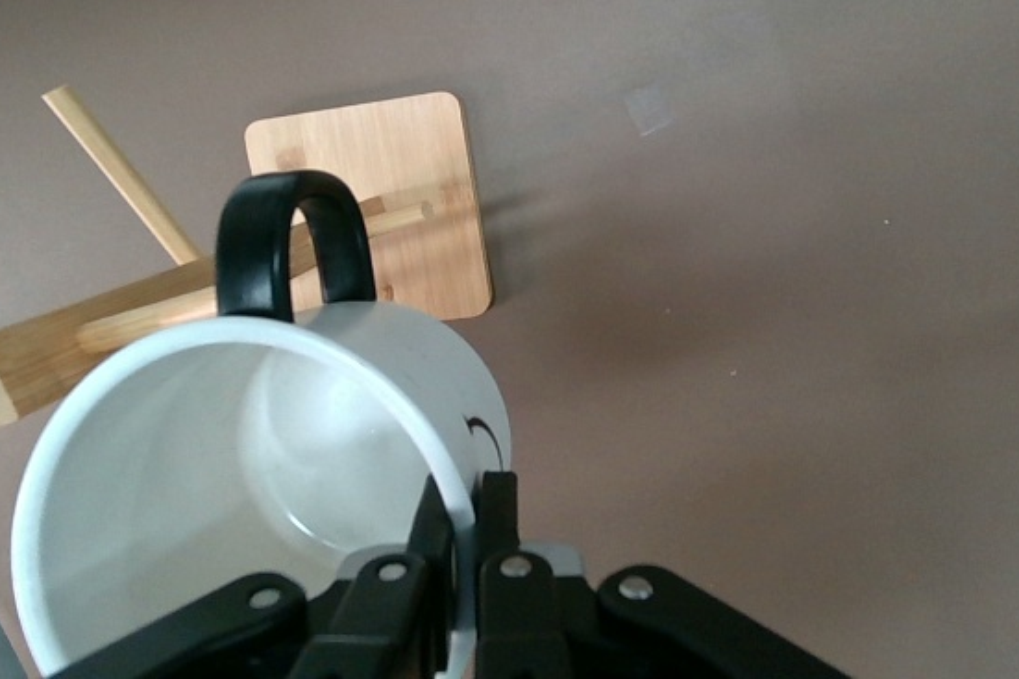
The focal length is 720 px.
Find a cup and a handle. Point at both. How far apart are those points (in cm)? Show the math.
Cup: at (246, 439), depth ≈ 20.9 cm
Handle: at (259, 208), depth ≈ 15.2 cm
Gap in the image plane ≈ 6.9 cm
Depth gap = 20.9 - 15.2 = 5.7 cm
Total distance = √(gap in the image plane² + depth gap²) = √(6.9² + 5.7²) = 8.9 cm
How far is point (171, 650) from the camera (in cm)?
9.6
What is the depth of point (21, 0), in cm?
52.7
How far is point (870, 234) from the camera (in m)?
0.475
